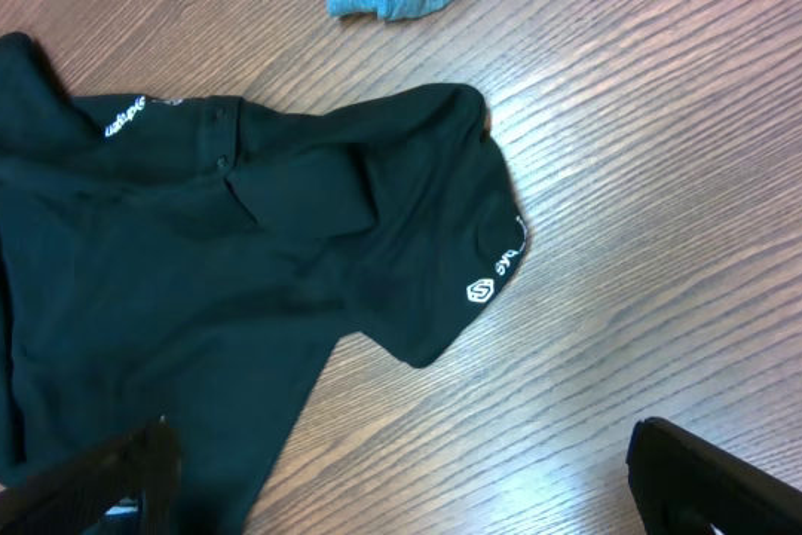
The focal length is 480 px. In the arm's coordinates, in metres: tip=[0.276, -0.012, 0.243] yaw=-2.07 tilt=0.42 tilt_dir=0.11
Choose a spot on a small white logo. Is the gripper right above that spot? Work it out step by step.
Small white logo: at (481, 289)
Going straight down, the gripper lands at: (491, 288)
Offset right in the picture ~ -0.007 m
Offset up in the picture ~ 0.000 m
Picture right, in the arm's axes = (cos(yaw), sin(yaw)) = (cos(-2.07), sin(-2.07)) = (-0.479, -0.878)
Picture up, in the arm's axes = (-sin(yaw), cos(yaw)) = (0.878, -0.479)
Move = offset right * picture right + offset up * picture up = -0.007 * (-0.479, -0.878) + 0.000 * (0.878, -0.479) = (0.003, 0.006) m
Goal = tip + move = (0.276, -0.012) + (0.003, 0.006) = (0.279, -0.006) m
Length of the move = sqrt(0.003**2 + 0.006**2) = 0.007 m
Lined up (within 0.02 m)? 0.007 < 0.02, so yes
